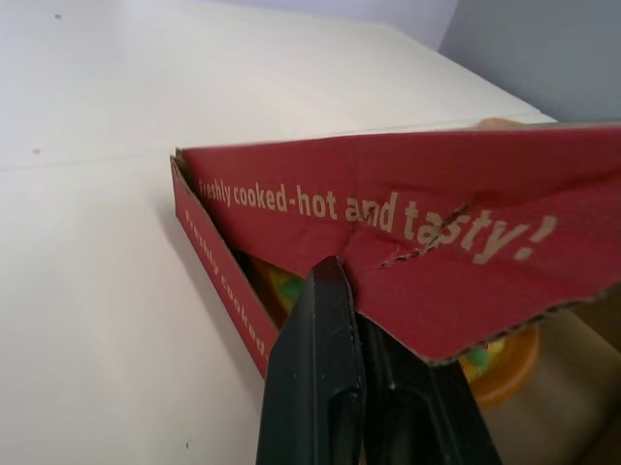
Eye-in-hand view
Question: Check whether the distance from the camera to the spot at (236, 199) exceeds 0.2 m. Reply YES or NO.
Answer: NO

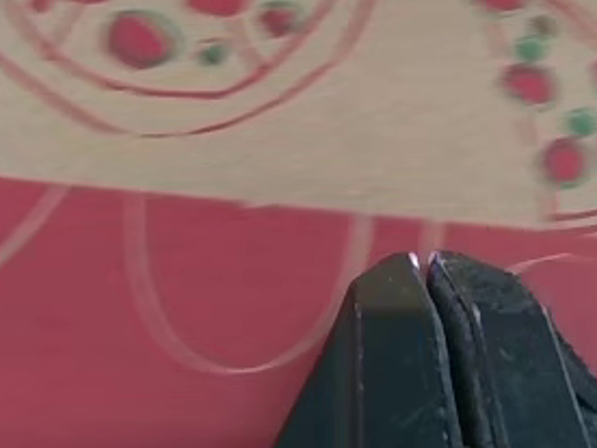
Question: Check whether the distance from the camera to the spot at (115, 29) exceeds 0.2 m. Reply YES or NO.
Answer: NO

